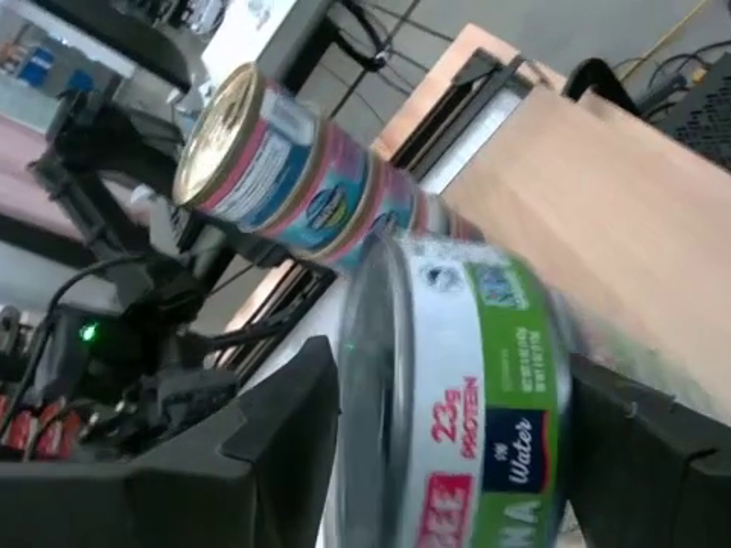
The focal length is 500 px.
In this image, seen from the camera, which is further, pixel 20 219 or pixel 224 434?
pixel 20 219

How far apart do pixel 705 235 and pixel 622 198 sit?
0.06 meters

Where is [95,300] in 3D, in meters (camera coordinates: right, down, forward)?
(-0.256, 0.026, 0.484)

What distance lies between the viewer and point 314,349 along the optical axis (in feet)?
0.33

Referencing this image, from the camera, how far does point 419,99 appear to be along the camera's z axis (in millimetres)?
796

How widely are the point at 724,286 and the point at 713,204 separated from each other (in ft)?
0.16

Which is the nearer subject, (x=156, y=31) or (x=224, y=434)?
(x=224, y=434)

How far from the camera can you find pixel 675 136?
739 millimetres

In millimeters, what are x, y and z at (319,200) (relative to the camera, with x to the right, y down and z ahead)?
(-25, -41, 279)

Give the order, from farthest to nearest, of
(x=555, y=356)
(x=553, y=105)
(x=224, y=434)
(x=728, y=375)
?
(x=553, y=105)
(x=728, y=375)
(x=555, y=356)
(x=224, y=434)

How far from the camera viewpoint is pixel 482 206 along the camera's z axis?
0.40 m

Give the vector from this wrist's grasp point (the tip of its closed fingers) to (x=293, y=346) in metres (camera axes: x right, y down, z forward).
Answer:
(-0.134, 0.099, 0.710)

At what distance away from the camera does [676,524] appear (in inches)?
2.33

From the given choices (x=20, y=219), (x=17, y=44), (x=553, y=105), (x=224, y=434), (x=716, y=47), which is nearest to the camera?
(x=224, y=434)

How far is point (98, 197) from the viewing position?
52.7 cm

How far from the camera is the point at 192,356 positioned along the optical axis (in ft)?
1.55

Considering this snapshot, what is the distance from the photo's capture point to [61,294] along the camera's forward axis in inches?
18.09

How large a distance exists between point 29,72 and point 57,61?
239 millimetres

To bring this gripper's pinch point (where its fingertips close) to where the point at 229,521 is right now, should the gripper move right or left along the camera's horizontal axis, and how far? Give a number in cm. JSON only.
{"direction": "left", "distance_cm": 3.1}

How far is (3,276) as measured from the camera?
12.142 feet

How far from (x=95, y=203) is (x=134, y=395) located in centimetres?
21.5

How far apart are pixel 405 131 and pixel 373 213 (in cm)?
53.2

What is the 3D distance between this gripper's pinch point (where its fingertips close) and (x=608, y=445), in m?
0.04

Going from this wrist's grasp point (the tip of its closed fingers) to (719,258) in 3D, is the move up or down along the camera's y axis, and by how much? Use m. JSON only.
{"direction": "up", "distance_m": 0.028}

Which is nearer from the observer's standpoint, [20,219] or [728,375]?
[728,375]

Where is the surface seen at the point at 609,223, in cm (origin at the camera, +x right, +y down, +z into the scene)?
(15.4, -3.2, 30.2)
